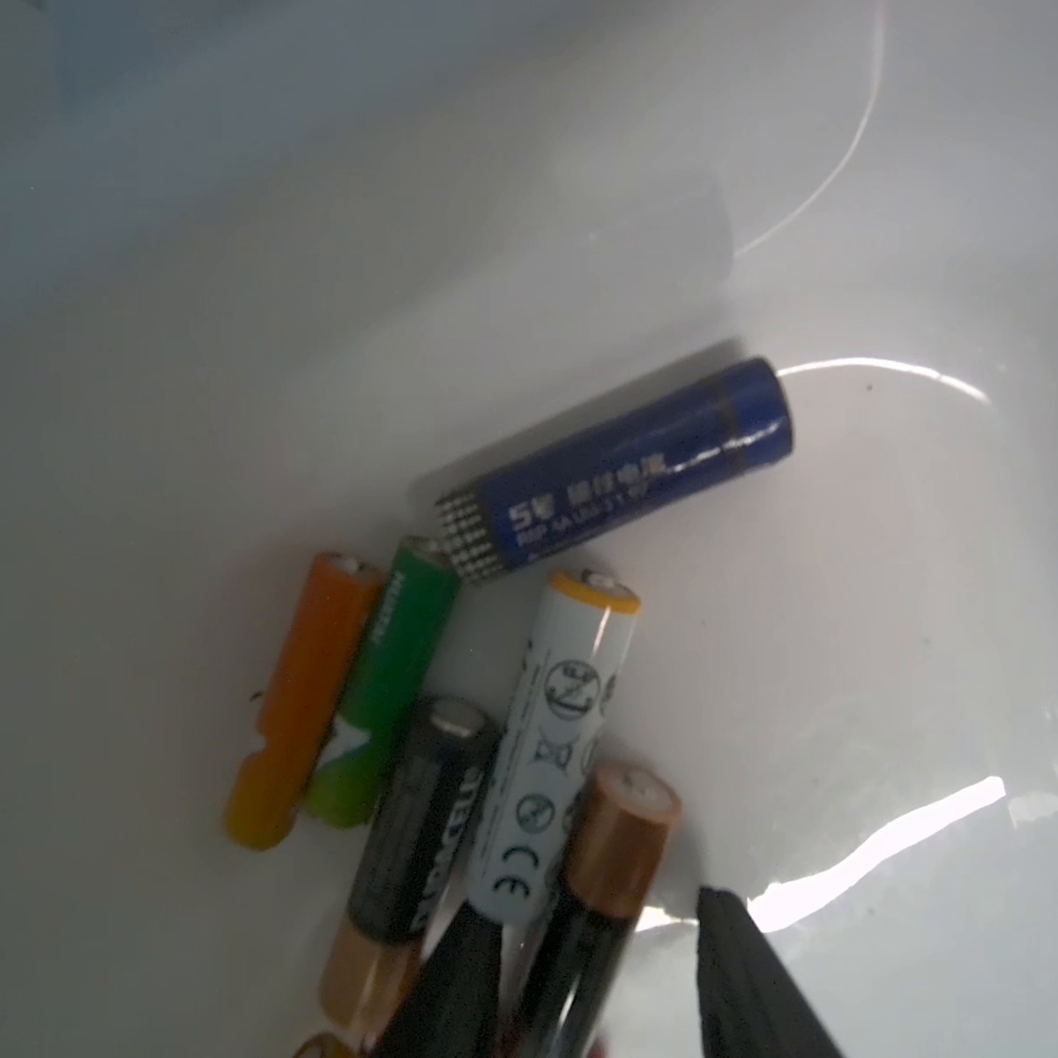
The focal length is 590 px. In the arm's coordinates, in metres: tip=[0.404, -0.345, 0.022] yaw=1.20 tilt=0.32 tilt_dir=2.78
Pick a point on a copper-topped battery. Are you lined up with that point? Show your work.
Copper-topped battery: at (610, 852)
Going straight down, the gripper lands at: (603, 889)
Offset right in the image ≈ 0.000 m
Offset up in the image ≈ 0.013 m
Image right, in the arm's axes = (cos(yaw), sin(yaw)) = (cos(1.20), sin(1.20)) = (0.362, 0.932)
Image up, in the arm's axes = (-sin(yaw), cos(yaw)) = (-0.932, 0.362)
Move = offset right * image right + offset up * image up = 0.000 * (0.362, 0.932) + 0.013 * (-0.932, 0.362) = (-0.012, 0.005) m
New position = tip + move = (0.404, -0.345) + (-0.012, 0.005) = (0.392, -0.340) m
Distance to move = sqrt((-0.012)^2 + 0.005^2) = 0.013 m
Lined up (within 0.02 m)? 0.013 < 0.02, so yes
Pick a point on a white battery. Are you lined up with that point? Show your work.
White battery: at (558, 734)
Going straight down, the gripper lands at: (603, 889)
Offset right in the image ≈ -0.007 m
Offset up in the image ≈ 0.028 m
Image right, in the arm's axes = (cos(yaw), sin(yaw)) = (cos(1.20), sin(1.20)) = (0.362, 0.932)
Image up, in the arm's axes = (-sin(yaw), cos(yaw)) = (-0.932, 0.362)
Move = offset right * image right + offset up * image up = -0.007 * (0.362, 0.932) + 0.028 * (-0.932, 0.362) = (-0.029, 0.004) m
New position = tip + move = (0.404, -0.345) + (-0.029, 0.004) = (0.375, -0.341) m
Distance to move = sqrt((-0.029)^2 + 0.004^2) = 0.029 m
Lined up (within 0.02 m)? 0.029 >= 0.02, so no
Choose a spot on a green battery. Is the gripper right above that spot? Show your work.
Green battery: at (393, 678)
Going straight down, the gripper lands at: (603, 889)
Offset right in the image ≈ -0.031 m
Offset up in the image ≈ 0.035 m
Image right, in the arm's axes = (cos(yaw), sin(yaw)) = (cos(1.20), sin(1.20)) = (0.362, 0.932)
Image up, in the arm's axes = (-sin(yaw), cos(yaw)) = (-0.932, 0.362)
Move = offset right * image right + offset up * image up = -0.031 * (0.362, 0.932) + 0.035 * (-0.932, 0.362) = (-0.044, -0.016) m
New position = tip + move = (0.404, -0.345) + (-0.044, -0.016) = (0.360, -0.361) m
Distance to move = sqrt((-0.044)^2 + (-0.016)^2) = 0.047 m
Lined up (within 0.02 m)? 0.047 >= 0.02, so no
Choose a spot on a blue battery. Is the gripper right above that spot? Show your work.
Blue battery: at (623, 465)
Going straight down, the gripper lands at: (603, 889)
Offset right in the image ≈ 0.002 m
Offset up in the image ≈ 0.063 m
Image right, in the arm's axes = (cos(yaw), sin(yaw)) = (cos(1.20), sin(1.20)) = (0.362, 0.932)
Image up, in the arm's axes = (-sin(yaw), cos(yaw)) = (-0.932, 0.362)
Move = offset right * image right + offset up * image up = 0.002 * (0.362, 0.932) + 0.063 * (-0.932, 0.362) = (-0.058, 0.025) m
New position = tip + move = (0.404, -0.345) + (-0.058, 0.025) = (0.346, -0.320) m
Distance to move = sqrt((-0.058)^2 + 0.025^2) = 0.063 m
Lined up (within 0.02 m)? 0.063 >= 0.02, so no
